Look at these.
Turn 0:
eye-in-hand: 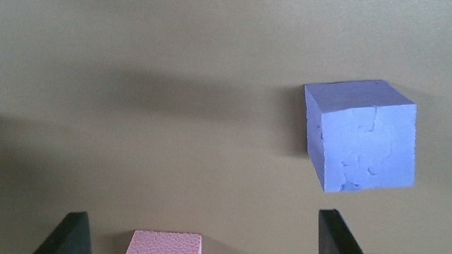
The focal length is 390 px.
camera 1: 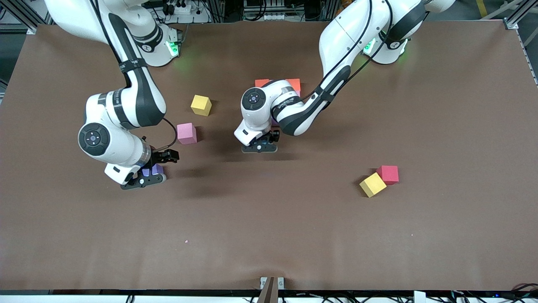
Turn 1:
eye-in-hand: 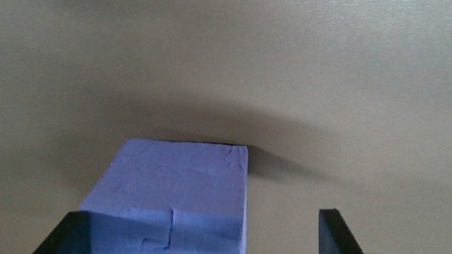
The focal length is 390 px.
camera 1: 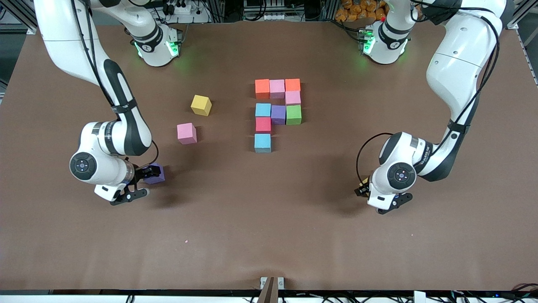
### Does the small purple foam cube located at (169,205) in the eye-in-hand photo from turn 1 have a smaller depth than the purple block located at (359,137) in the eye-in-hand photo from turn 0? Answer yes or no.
yes

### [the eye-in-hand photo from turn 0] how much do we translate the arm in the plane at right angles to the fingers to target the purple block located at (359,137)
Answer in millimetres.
95 mm right; 8 mm up

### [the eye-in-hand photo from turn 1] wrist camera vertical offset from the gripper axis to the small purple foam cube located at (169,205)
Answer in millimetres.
12 mm up

